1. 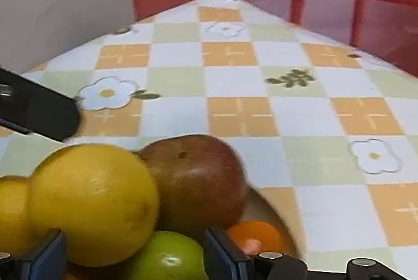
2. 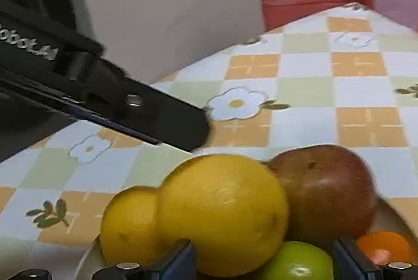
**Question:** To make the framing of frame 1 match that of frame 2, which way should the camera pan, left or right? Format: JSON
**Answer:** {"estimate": "left"}

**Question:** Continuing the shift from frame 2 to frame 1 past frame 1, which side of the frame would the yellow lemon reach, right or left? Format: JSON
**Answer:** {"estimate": "left"}

